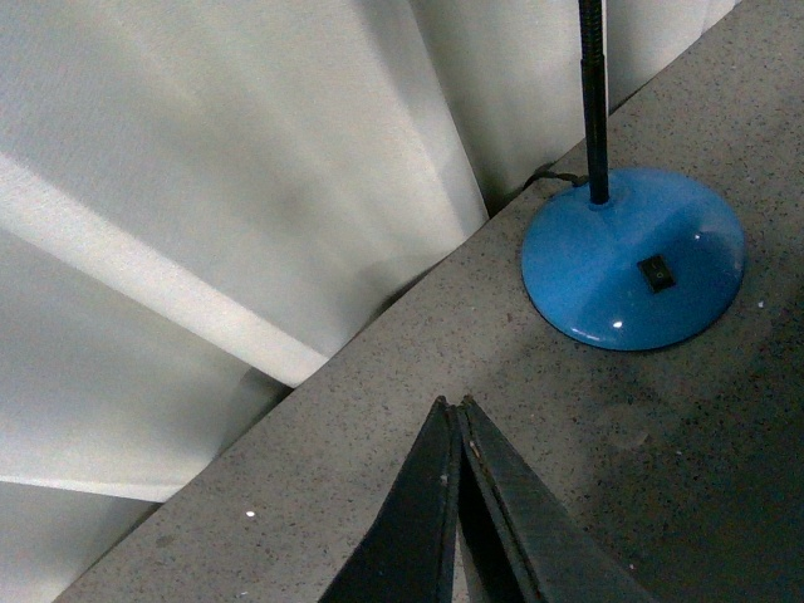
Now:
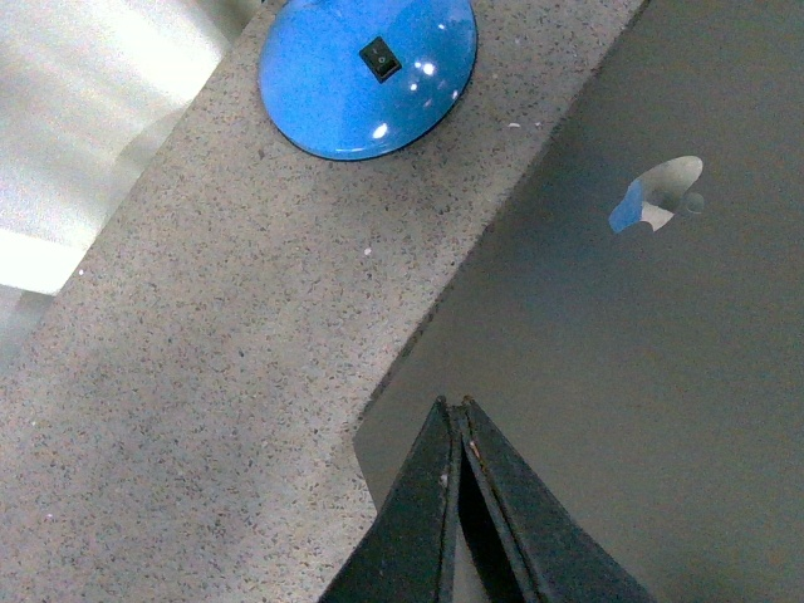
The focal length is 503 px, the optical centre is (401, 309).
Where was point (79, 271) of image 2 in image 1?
[320, 375]
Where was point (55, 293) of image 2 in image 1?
[294, 387]
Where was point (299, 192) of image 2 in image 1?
[542, 363]
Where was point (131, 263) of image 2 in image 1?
[369, 381]
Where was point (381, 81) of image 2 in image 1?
[654, 291]
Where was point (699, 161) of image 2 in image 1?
out of view
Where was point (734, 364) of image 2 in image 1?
out of view
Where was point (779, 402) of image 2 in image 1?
out of view
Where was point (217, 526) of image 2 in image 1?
out of view
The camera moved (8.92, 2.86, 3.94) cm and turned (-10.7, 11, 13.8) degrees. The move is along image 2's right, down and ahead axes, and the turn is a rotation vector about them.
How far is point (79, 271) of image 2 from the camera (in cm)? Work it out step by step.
Same point in image 1: (320, 375)
Lens distortion: small
Without the rotation = (320, 375) rotated by (10.7, -11, -13.8) degrees = (226, 312)
Shift in x = 226 - 79 = 147 px
Pixels from centre = 226 - 401 = -175 px
Depth = (focal length * move right - pixels from centre * move ahead) / shift = (503 * 8.92 - (-175) * 3.94) / 147 = (4486.76 - (-689.5)) / 147 = 5176.26 / 147 = 35.2 cm
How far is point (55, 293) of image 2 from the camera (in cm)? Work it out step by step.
Same point in image 1: (294, 387)
Lens distortion: small
Without the rotation = (294, 387) rotated by (10.7, -11, -13.8) degrees = (203, 331)
Shift in x = 203 - 55 = 148 px
Pixels from centre = 203 - 401 = -198 px
Depth = (focal length * move right - pixels from centre * move ahead) / shift = (503 * 8.92 - (-198) * 3.94) / 148 = (4486.76 - (-780.12)) / 148 = 5266.88 / 148 = 35.6 cm
